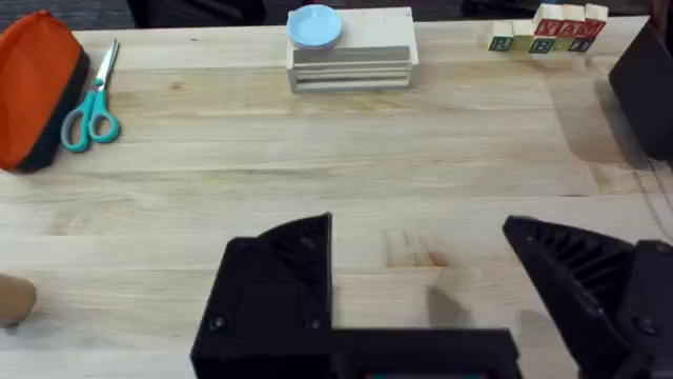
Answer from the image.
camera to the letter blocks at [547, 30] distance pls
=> It's 0.562 meters away.
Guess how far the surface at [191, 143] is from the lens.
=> The surface at [191, 143] sits about 0.547 meters away.
